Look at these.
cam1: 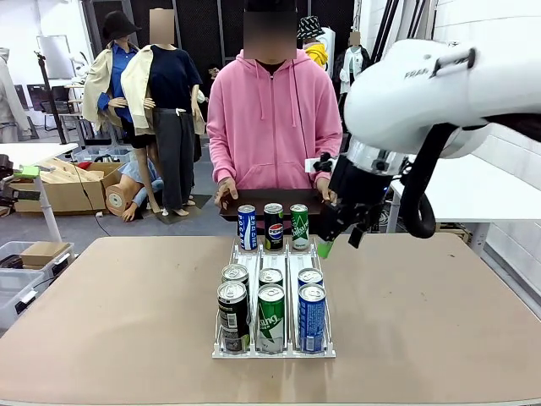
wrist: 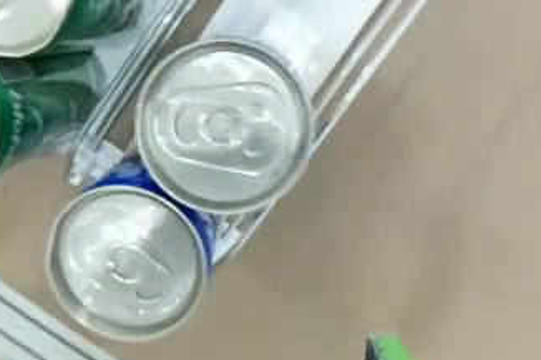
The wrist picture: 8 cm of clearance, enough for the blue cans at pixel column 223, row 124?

yes

